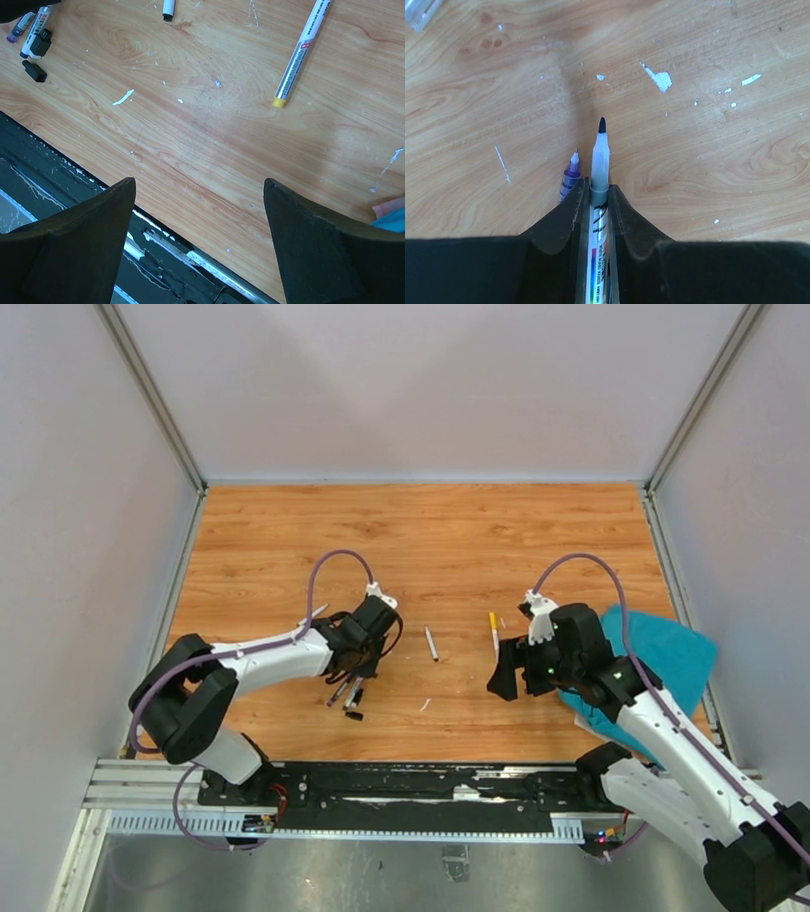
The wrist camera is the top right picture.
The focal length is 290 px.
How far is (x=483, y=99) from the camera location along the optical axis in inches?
5.61

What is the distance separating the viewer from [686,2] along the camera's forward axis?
0.407 feet

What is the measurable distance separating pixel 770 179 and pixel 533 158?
0.126m

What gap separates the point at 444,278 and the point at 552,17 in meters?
0.122

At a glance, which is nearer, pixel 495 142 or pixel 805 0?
pixel 805 0

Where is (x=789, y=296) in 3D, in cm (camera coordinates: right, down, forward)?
(1.9, 1.5, 3.1)

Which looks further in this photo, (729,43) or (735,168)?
(735,168)

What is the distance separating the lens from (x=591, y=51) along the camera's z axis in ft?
0.435

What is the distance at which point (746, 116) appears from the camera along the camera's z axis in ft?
0.464

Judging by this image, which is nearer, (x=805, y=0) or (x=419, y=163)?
(x=805, y=0)

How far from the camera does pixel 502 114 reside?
145 mm

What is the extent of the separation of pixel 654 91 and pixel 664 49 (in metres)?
0.019

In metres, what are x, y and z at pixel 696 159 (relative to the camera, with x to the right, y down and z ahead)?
(0.046, 0.004, 0.151)

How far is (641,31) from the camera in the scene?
0.129m

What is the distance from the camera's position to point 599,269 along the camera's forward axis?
16.3 cm

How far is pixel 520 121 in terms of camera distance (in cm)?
14.6

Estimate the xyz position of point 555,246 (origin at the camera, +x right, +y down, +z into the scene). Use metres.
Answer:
(-0.013, 0.023, 0.069)

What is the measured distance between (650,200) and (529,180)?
2.68 inches

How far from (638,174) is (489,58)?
0.310ft

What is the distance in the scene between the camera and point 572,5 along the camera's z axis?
0.126 metres

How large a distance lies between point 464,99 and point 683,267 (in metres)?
0.142
